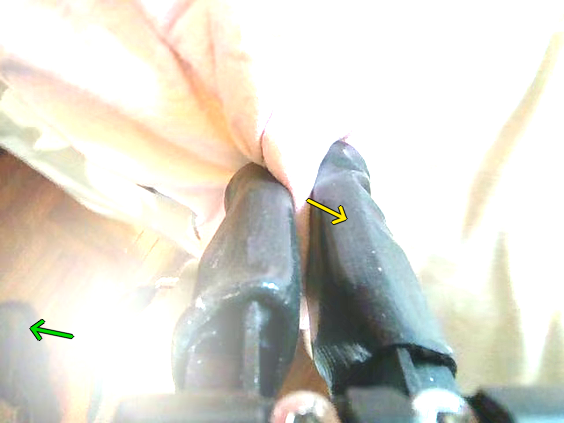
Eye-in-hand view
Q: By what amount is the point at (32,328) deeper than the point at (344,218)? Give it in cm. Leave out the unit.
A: 43.6
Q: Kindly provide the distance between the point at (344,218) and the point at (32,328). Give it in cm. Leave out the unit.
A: 60.2
